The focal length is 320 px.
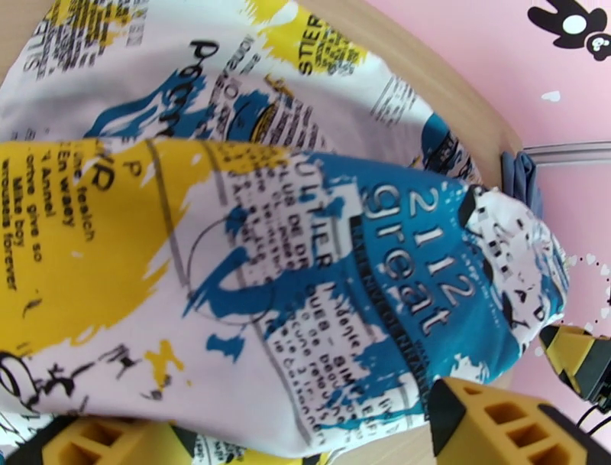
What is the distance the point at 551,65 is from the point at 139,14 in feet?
1.376

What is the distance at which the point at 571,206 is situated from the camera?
490 millimetres

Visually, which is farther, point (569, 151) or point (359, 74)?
point (569, 151)

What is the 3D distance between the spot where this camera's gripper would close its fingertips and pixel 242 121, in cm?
13.3

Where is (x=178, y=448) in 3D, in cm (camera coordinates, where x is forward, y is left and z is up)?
(7.3, 3.9, -6.2)

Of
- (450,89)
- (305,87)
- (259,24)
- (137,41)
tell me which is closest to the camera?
(137,41)

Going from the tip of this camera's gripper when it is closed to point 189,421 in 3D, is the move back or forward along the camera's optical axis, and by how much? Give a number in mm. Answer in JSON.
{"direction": "back", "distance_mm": 22}

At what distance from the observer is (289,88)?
172 millimetres

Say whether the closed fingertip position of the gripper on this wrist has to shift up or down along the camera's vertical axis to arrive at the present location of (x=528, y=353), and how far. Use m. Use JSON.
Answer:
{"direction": "down", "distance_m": 0.206}

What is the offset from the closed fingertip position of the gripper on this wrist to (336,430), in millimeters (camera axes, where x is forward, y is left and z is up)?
(-2, -6, -13)

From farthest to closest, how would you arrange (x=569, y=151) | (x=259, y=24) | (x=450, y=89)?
(x=569, y=151)
(x=450, y=89)
(x=259, y=24)

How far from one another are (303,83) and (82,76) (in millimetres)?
127

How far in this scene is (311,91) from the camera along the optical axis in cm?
18.0

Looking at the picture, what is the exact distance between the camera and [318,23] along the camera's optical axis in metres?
0.153

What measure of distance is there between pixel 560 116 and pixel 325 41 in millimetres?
468

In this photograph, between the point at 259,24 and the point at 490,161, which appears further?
the point at 490,161

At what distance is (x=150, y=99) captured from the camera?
0.406 feet

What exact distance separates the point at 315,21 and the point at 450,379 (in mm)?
184

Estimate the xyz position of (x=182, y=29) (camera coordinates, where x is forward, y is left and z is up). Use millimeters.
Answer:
(126, 65, 106)

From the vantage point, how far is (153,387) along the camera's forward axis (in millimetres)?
65

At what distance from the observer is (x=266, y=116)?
162mm

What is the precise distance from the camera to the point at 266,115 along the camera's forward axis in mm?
162

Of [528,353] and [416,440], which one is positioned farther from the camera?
[528,353]

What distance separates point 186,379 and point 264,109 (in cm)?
13.9

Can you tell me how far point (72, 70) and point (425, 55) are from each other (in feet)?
1.011

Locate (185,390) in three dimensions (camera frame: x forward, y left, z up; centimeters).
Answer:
(7.1, 3.2, -3.9)

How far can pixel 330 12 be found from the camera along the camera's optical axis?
0.633 ft
